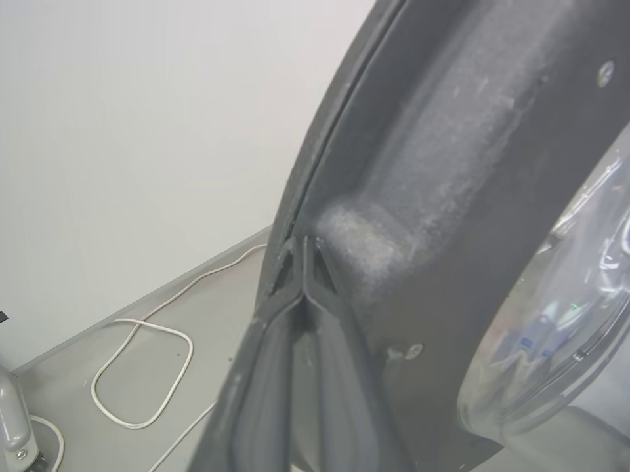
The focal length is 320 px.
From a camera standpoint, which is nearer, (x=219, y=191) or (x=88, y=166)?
(x=88, y=166)

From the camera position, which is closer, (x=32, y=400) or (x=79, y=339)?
(x=32, y=400)

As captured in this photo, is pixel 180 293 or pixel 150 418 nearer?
pixel 150 418

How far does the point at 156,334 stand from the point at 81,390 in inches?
7.44

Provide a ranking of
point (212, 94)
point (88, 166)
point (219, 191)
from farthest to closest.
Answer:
1. point (219, 191)
2. point (212, 94)
3. point (88, 166)

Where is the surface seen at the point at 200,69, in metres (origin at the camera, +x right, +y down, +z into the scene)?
(-0.246, -0.358, 0.674)

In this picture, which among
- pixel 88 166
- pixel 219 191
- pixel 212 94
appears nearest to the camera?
pixel 88 166

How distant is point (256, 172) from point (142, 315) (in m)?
0.501

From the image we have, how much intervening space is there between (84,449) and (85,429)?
0.043 meters

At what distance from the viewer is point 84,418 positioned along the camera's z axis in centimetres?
64.1

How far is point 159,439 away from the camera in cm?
60.6

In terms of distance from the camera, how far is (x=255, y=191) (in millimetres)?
955

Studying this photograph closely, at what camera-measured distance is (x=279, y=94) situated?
853mm

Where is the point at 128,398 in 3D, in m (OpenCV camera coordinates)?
(-0.393, 0.344, 0.673)

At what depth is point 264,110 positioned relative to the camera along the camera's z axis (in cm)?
84.3

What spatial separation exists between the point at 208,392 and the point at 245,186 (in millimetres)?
527

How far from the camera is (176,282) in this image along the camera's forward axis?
2.946 ft

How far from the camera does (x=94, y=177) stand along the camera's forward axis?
63.3 centimetres

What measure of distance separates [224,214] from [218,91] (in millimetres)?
325

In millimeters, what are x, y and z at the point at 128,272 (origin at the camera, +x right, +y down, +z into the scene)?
(-458, 89, 783)

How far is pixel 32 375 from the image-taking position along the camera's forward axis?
721mm

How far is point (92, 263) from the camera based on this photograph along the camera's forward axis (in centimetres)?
70.9

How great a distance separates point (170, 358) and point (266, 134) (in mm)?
619
